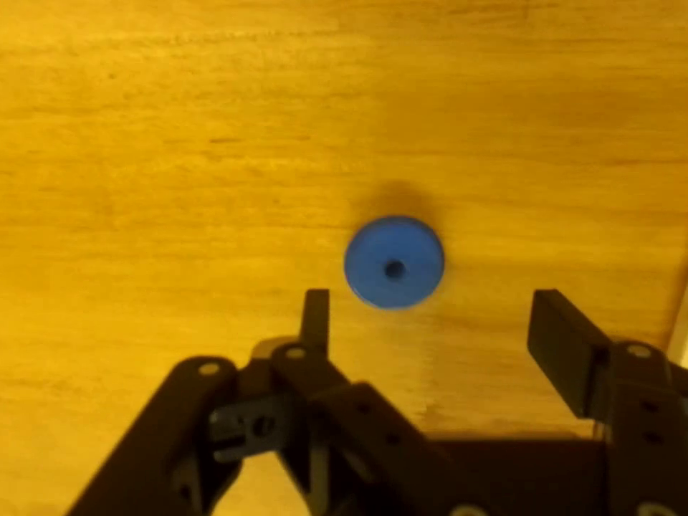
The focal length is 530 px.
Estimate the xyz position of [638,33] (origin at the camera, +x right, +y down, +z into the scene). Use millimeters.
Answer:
(97, -74, 175)

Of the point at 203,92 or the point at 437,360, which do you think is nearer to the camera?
the point at 203,92

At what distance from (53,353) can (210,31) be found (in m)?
0.166

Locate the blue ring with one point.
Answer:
(393, 249)

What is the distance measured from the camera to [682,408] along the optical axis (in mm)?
95

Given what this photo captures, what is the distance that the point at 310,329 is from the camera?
0.440ft

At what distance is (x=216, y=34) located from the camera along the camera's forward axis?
7.57 inches

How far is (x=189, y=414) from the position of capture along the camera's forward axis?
98 millimetres

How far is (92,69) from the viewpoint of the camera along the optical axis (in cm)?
20.2

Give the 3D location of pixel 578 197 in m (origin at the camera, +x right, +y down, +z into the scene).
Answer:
(0.086, -0.022, 0.194)

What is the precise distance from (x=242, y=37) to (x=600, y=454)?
172mm

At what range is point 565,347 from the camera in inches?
5.65

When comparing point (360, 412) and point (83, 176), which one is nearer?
point (360, 412)

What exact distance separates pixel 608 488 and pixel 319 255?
5.92 inches

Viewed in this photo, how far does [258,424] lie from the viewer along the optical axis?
0.113 m

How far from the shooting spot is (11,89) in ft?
0.686

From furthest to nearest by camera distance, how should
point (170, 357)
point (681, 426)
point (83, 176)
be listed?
1. point (170, 357)
2. point (83, 176)
3. point (681, 426)

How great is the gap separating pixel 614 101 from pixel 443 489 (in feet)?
0.526
